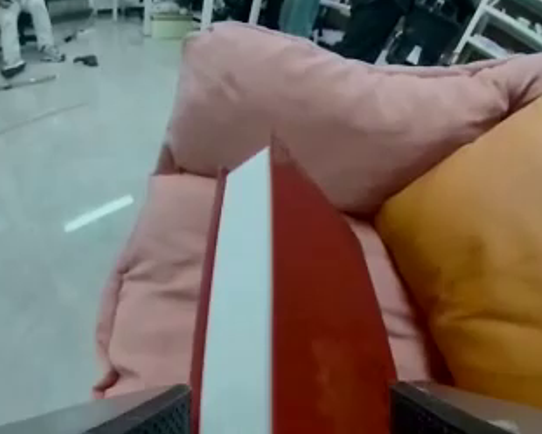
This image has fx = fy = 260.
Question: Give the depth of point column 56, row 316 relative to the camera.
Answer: 53.0 centimetres, roughly.

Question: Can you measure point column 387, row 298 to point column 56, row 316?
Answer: Straight line: 73.0 centimetres.

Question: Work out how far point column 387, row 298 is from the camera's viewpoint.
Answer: The depth is 25.1 centimetres.

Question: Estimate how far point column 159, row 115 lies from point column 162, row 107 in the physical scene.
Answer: roughly 10.7 centimetres

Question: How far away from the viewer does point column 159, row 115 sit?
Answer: Estimated at 128.1 centimetres.

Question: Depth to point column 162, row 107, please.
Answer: Close to 135.3 centimetres.

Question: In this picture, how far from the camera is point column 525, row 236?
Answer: The camera is 15.5 centimetres from point column 525, row 236.

